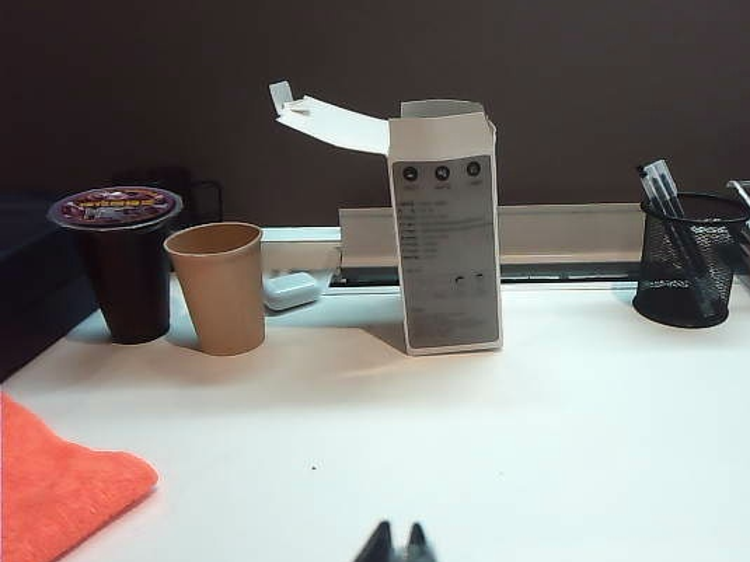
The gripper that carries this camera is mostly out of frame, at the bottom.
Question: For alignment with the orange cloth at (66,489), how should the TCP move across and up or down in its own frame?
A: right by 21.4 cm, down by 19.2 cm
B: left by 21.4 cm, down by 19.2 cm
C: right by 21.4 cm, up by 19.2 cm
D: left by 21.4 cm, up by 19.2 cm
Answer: B: left by 21.4 cm, down by 19.2 cm

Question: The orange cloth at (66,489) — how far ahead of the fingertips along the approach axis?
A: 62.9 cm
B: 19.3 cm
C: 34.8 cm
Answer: B: 19.3 cm

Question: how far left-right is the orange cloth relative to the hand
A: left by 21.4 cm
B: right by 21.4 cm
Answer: A: left by 21.4 cm

